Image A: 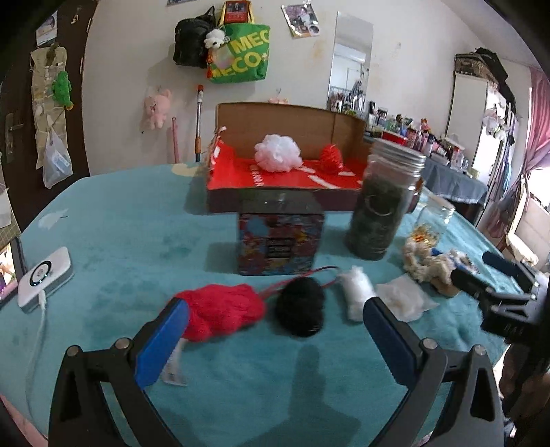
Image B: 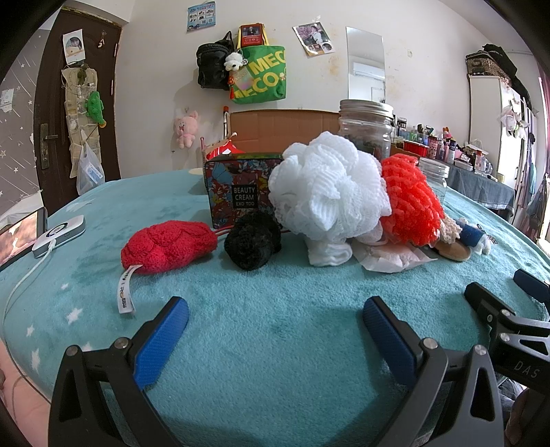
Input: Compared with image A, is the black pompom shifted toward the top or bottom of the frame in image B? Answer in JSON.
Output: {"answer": "top"}
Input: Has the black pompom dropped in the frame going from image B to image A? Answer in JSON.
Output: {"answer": "yes"}
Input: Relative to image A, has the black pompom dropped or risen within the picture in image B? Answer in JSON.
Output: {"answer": "risen"}
